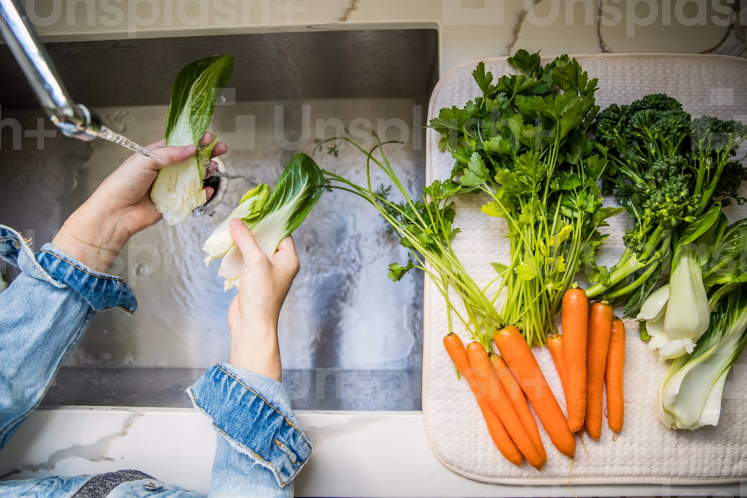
Prompt: Measure the straight-line distance from the gold chain bracelet near column 88, row 243 to the carrot near column 574, row 353. Round it. Don't use digits.
Response: forty-eight centimetres

Prompt: Can you tell how far the carrot near column 574, row 353 is from the camera? Round it. Don't use digits.
Response: forty-nine centimetres

Prompt: From where this photo was taken, how far away is the frayed denim cuff near column 254, row 418? Round it. Don't use digits.
Response: forty-five centimetres

Prompt: Report the depth value at the bunch of parsley near column 532, row 178. Round it. Don't use digits.
Response: forty-six centimetres

Prompt: I'm trying to figure out if point column 314, row 344 or point column 176, row 134 is closer to the camera. Which?
Response: point column 176, row 134

